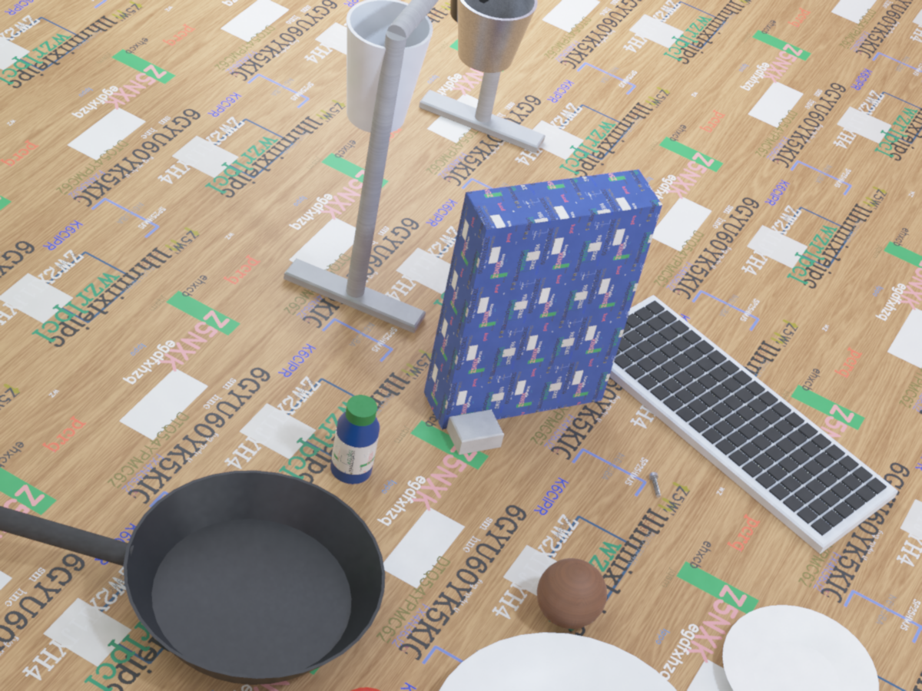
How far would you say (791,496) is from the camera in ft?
6.16

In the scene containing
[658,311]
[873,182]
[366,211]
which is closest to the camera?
[366,211]

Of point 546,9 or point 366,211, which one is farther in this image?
point 546,9

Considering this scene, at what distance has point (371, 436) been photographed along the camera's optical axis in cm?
177.5

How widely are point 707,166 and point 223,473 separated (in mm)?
836

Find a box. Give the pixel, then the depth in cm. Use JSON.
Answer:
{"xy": [539, 294], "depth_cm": 178.9}

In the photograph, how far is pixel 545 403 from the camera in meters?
1.92

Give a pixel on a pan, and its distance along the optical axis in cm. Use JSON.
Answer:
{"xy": [241, 573], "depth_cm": 171.2}

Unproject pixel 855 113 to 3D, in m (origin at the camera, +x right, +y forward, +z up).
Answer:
(0.525, 2.413, 0.309)

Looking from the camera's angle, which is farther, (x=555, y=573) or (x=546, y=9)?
(x=546, y=9)

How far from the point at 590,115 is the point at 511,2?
0.36 metres

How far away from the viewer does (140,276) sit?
1.98m

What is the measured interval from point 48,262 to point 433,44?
65.1cm

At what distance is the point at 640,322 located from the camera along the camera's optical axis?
202.9cm

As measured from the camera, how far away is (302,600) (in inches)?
66.94

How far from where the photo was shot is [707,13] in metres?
2.53

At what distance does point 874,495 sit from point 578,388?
1.078ft

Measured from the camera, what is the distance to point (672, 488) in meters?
1.88

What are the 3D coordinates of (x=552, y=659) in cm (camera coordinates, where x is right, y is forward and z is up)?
(8.5, 168.4, -29.2)
